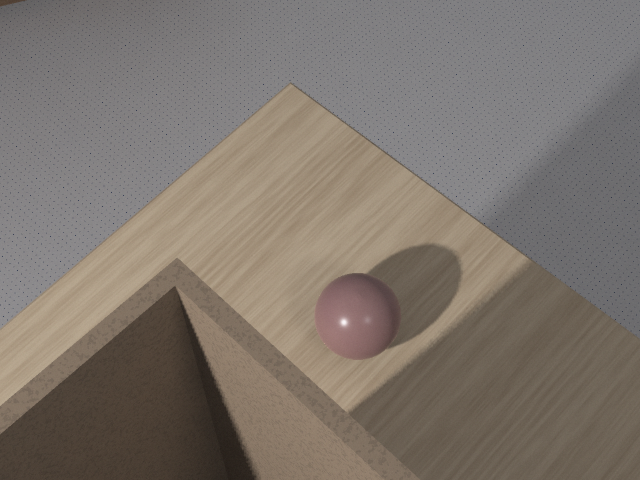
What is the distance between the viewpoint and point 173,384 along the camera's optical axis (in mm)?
305

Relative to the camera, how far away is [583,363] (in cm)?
49.2

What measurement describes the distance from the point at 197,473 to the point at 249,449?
4.6 cm

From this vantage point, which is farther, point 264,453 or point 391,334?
point 391,334

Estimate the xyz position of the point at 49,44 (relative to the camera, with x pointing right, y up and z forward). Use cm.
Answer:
(-42.4, 30.7, 165.3)

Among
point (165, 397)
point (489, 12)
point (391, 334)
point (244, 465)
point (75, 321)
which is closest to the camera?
point (165, 397)

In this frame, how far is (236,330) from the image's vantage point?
0.851 feet

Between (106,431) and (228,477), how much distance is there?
0.120m

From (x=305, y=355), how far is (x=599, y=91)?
121.7cm

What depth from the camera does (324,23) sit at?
5.480 ft

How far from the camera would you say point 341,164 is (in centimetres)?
54.9

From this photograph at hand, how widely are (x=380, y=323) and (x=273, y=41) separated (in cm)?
124.1

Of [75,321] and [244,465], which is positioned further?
[75,321]

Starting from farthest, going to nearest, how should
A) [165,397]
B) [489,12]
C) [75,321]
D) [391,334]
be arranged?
[489,12], [75,321], [391,334], [165,397]

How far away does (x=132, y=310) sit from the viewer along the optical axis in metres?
0.262

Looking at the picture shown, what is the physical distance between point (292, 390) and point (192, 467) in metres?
0.127

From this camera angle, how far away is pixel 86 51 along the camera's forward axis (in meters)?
1.646

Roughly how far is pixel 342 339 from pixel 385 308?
23 millimetres

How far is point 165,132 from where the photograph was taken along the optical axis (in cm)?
156.7

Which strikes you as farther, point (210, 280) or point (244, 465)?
point (210, 280)

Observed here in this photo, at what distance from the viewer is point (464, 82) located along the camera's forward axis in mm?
1609

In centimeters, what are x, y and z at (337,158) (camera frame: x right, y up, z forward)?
(0.9, 4.3, 55.1)

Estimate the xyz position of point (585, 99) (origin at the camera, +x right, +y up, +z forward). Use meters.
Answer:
(0.401, 0.212, 1.591)
